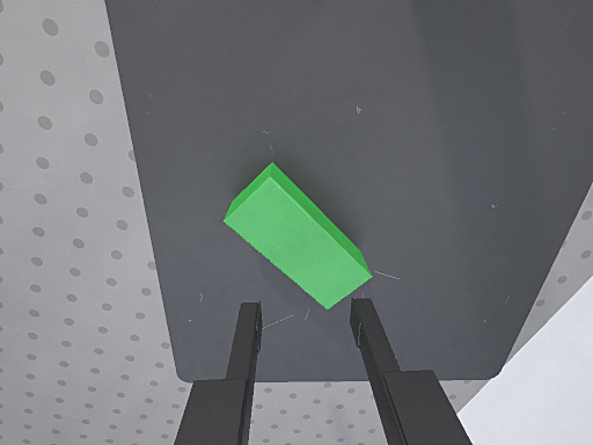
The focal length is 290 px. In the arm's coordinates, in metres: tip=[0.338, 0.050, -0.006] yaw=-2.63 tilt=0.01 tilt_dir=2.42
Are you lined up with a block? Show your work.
Block: at (297, 238)
Spot straight below the gripper: (300, 255)
Gap right in the image ≈ -0.002 m
Gap up in the image ≈ 0.015 m
Image right, in the arm's axes = (cos(yaw), sin(yaw)) = (cos(-2.63), sin(-2.63)) = (-0.872, -0.490)
Image up, in the arm's axes = (-sin(yaw), cos(yaw)) = (0.490, -0.872)
Move = gap right × image right + gap up × image up = -0.002 × (-0.872, -0.490) + 0.015 × (0.490, -0.872) = (0.009, -0.012) m
Target = tip + move = (0.338, 0.050) + (0.009, -0.012) = (0.347, 0.038) m
Distance to move = √(0.009² + (-0.012)²) = 0.015 m
Lined up (within 0.02 m)? 0.015 < 0.02, so yes
